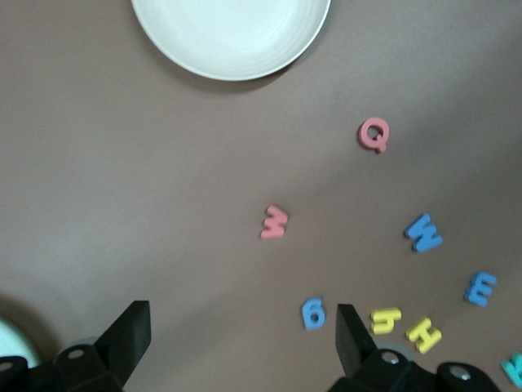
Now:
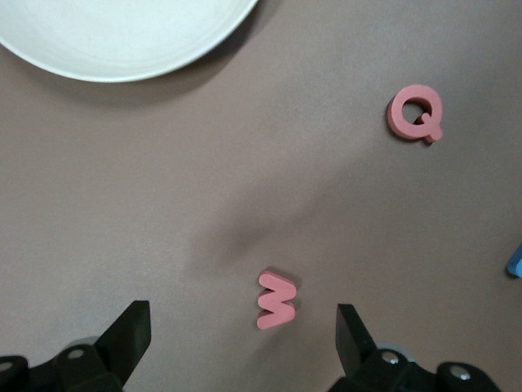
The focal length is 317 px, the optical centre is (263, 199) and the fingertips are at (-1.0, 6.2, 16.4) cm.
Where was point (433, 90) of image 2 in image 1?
[386, 122]
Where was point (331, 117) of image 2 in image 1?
[327, 126]
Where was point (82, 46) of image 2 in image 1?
[192, 49]
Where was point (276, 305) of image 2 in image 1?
[274, 226]
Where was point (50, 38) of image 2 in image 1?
[173, 38]
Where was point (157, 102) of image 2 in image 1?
[226, 93]
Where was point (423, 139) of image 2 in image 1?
[375, 149]
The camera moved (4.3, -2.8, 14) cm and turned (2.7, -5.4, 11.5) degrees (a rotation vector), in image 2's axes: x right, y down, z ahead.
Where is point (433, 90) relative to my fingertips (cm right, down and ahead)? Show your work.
In image 1: (386, 122)
Lens distortion: small
With the camera's turn undone = (386, 122) rotated by (-2.7, 5.4, -11.5) degrees = (403, 108)
Parallax in x = 403 - 433 = -30 px
Pixels from centre = 403 - 263 = 140 px
Depth = (focal length * move right - pixels from centre * move ahead) / parallax = (317 * 4.3 - 140 * 14) / (-30) = (1363.1 - 1960) / (-30) = -596.9 / (-30) = 19.9 cm
Right of the camera = (x - centre x) * depth / focal length = (433 - 263) * 19.9 / 317 = 10.7 cm
Down from the camera = (y - centre y) * depth / focal length = (90 - 199) * 19.9 / 317 = -6.8 cm
From the fingertips = (right, down, depth) - fingertips = (10.7, -6.8, 19.9) - (-1.0, 6.2, 16.4) = (11.7, -13.0, 3.5) cm
Would the fingertips close on that exact spot? no
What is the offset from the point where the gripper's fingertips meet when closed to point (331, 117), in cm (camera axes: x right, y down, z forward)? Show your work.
In image 1: (327, 126)
Lens distortion: small
With the camera's turn undone = (327, 126) rotated by (-2.7, 5.4, -11.5) degrees = (343, 126)
Parallax in x = 343 - 331 = 12 px
Pixels from centre = 343 - 263 = 80 px
Depth = (focal length * move right - pixels from centre * move ahead) / parallax = (317 * 4.3 - 80 * 14) / 12 = (1363.1 - 1120) / 12 = 243.1 / 12 = 20.3 cm
Right of the camera = (x - centre x) * depth / focal length = (331 - 263) * 20.3 / 317 = 4.4 cm
Down from the camera = (y - centre y) * depth / focal length = (117 - 199) * 20.3 / 317 = -5.3 cm
From the fingertips = (right, down, depth) - fingertips = (4.4, -5.3, 20.3) - (-1.0, 6.2, 16.4) = (5.4, -11.5, 3.9) cm
Would the fingertips close on that exact spot? no
